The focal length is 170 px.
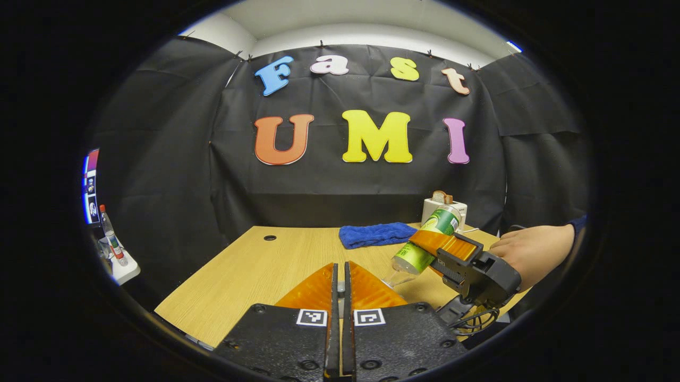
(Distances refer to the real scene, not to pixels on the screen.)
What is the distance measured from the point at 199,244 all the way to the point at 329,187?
698 mm

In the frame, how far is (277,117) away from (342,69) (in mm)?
496

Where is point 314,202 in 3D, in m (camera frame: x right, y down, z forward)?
(-0.103, 0.042, 0.723)

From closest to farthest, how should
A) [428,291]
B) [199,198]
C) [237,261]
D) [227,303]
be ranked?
[227,303] → [428,291] → [237,261] → [199,198]

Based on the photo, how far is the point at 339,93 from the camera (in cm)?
72.3

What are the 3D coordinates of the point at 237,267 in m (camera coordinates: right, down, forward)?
(-0.279, 0.228, 0.368)

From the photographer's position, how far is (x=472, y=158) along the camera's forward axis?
70.2 centimetres

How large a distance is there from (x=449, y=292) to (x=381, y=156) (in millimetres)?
642

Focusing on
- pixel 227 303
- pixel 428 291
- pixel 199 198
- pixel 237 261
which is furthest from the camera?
pixel 199 198

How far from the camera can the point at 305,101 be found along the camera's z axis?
734 millimetres

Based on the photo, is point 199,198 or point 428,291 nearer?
point 428,291

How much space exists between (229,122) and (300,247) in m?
0.784

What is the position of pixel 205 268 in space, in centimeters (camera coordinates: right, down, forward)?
(-36.6, 23.3, 31.6)

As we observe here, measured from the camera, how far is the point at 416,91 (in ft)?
2.324

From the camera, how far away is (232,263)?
382 millimetres

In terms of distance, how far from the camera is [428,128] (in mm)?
710

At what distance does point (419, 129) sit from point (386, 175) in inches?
12.89

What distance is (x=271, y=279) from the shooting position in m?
0.340

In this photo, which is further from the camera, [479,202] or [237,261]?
[479,202]

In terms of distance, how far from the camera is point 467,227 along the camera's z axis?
2.040ft

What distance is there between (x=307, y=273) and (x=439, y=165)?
2.504 ft

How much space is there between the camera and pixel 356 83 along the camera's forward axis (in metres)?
0.718

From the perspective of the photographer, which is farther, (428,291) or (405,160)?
(405,160)
